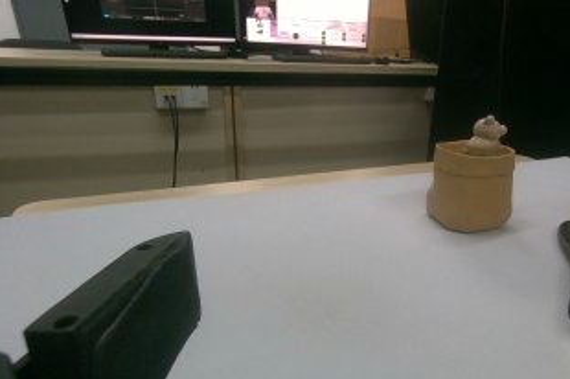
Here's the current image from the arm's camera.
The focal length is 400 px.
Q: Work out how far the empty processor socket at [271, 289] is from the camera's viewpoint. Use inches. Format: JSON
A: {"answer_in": null}
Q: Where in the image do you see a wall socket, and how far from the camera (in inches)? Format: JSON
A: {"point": [179, 94], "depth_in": 52.4}
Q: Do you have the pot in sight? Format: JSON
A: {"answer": true}
